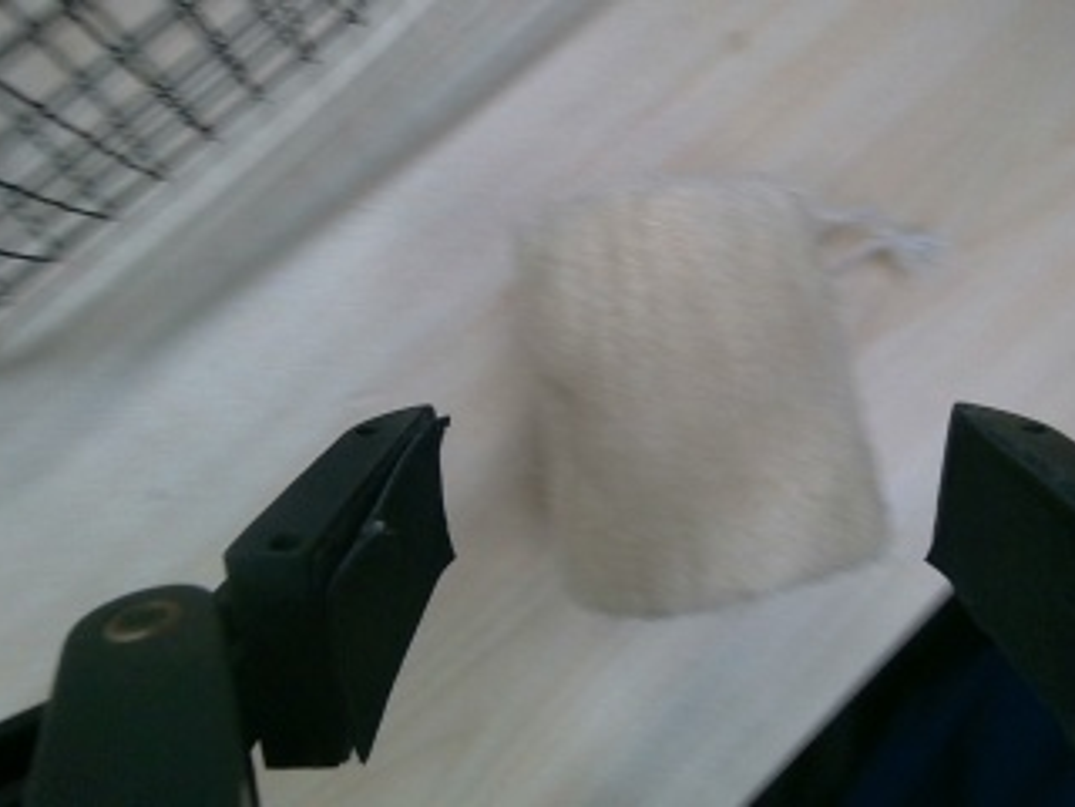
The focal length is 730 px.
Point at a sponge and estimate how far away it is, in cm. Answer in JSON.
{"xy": [690, 395], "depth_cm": 12.3}
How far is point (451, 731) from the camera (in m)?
0.179
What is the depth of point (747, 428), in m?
0.124
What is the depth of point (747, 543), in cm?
12.2
